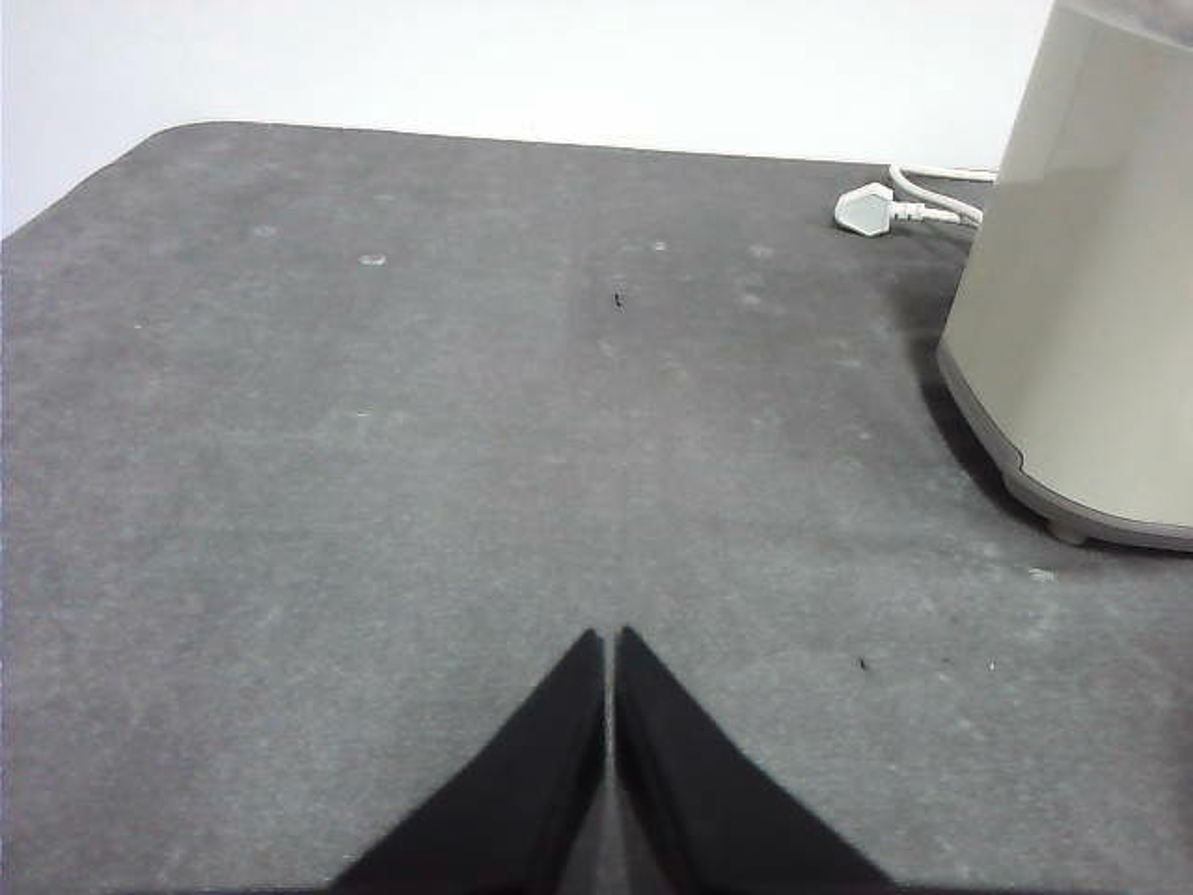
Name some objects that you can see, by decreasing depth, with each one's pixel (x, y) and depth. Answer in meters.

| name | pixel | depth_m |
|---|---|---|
| white power plug | [869, 209] | 0.579 |
| beige kitchen appliance | [1067, 344] | 0.298 |

